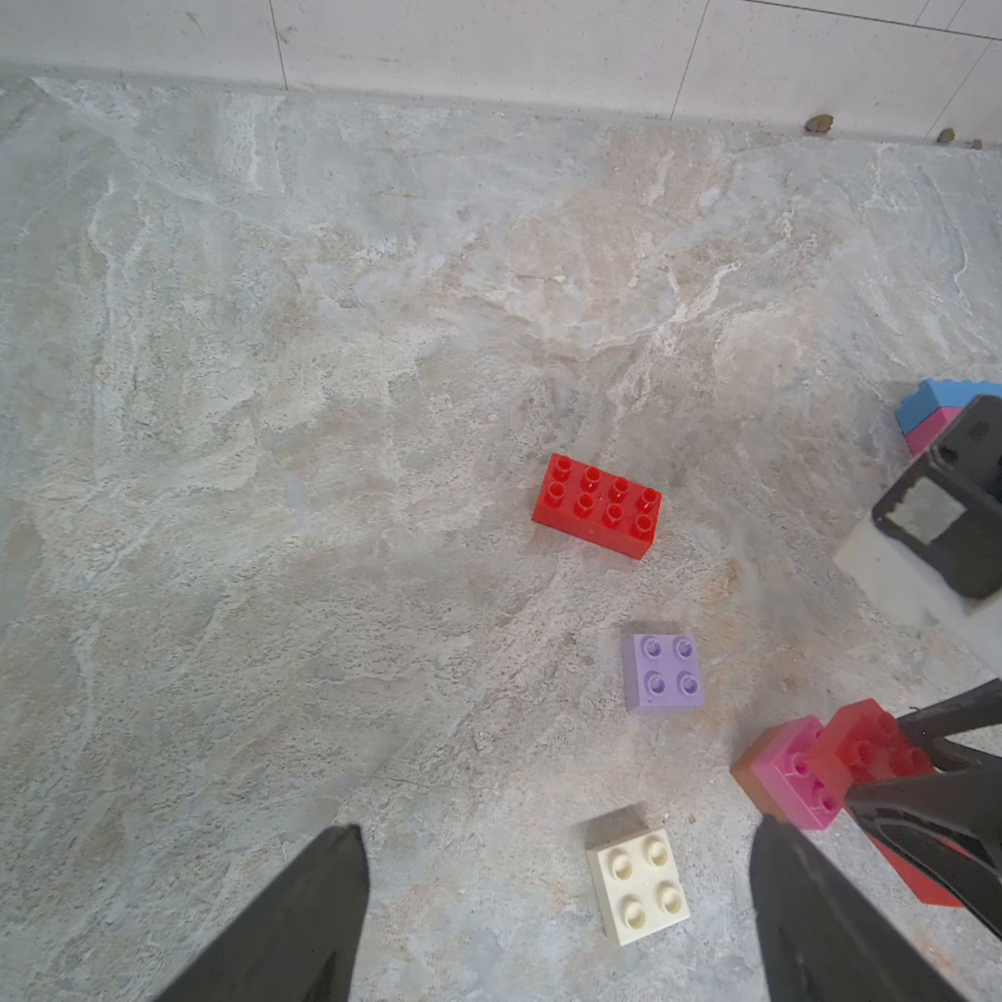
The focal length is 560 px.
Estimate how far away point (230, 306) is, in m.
0.306
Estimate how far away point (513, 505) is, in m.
0.293
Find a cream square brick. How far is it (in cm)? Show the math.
Location: (638, 883)
Opposite edges: (598, 899), (678, 874)
Apparent size = sqrt((678 - 598)^2 + (899 - 874)^2) = 84 px
Actual size ≈ 3.3 cm
Distance from the camera = focal length * actual size / apparent size = 560 * 3.3 / 84 = 22.0 cm
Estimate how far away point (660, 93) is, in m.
0.489
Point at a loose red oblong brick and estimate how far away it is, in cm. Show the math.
Location: (597, 505)
Opposite edges: (542, 485), (657, 528)
Apparent size = sqrt((657 - 542)^2 + (528 - 485)^2) = 123 px
Actual size ≈ 6.1 cm
Distance from the camera = focal length * actual size / apparent size = 560 * 6.1 / 123 = 27.8 cm
